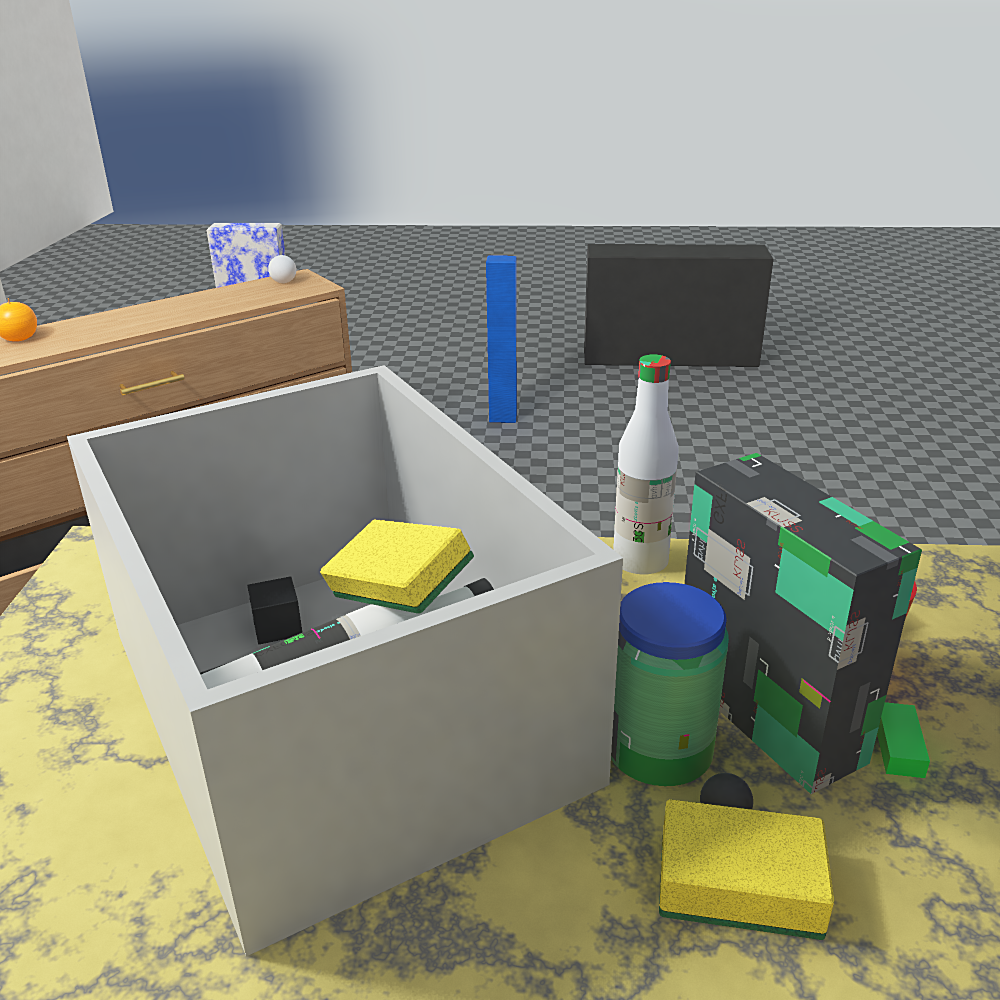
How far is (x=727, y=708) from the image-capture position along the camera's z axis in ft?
2.805

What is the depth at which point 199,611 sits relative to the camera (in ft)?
3.230

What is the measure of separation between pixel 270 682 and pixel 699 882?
0.321m

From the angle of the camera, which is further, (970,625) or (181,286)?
(181,286)

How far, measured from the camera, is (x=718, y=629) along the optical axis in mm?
734

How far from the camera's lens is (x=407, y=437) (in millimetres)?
943

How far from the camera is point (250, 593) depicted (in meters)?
0.950

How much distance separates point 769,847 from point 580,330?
334.7 centimetres

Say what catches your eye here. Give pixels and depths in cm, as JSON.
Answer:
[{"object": "sponge", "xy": [398, 565], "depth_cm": 74.2}]

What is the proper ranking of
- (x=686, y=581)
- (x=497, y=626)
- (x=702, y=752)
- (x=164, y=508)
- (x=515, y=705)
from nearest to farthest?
1. (x=497, y=626)
2. (x=515, y=705)
3. (x=702, y=752)
4. (x=686, y=581)
5. (x=164, y=508)

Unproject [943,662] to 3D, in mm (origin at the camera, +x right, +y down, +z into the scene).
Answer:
(413, 151, 920)

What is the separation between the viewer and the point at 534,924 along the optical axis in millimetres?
687

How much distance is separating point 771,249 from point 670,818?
4511 mm

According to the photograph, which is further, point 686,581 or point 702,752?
point 686,581

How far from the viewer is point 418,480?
948 millimetres

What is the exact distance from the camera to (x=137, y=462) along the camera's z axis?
88.4 cm

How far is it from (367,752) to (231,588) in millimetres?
402

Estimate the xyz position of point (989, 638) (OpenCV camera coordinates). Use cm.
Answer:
(47.0, 13.3, 95.0)
